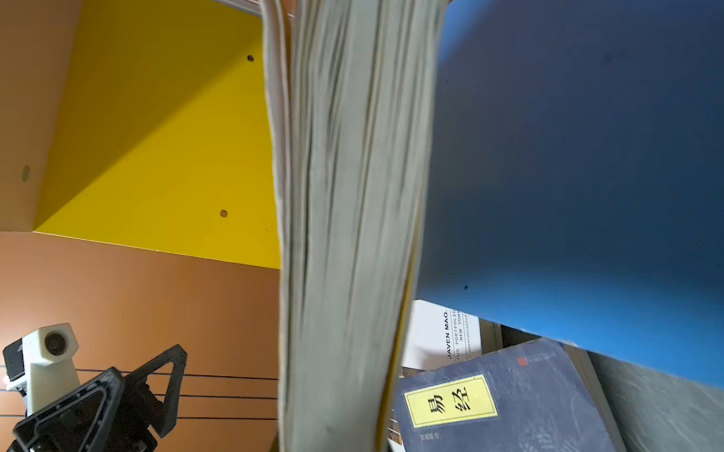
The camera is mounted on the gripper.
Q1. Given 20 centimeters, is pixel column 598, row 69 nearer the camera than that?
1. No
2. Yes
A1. 2

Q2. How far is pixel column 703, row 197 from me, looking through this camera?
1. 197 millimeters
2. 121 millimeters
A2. 2

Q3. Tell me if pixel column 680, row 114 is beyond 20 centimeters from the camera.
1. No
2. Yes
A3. 1

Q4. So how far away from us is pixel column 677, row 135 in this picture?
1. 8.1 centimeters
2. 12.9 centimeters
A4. 2

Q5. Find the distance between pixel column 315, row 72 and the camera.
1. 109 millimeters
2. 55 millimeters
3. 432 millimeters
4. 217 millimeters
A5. 2

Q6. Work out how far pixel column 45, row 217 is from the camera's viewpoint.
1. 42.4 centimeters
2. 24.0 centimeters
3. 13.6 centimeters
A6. 2

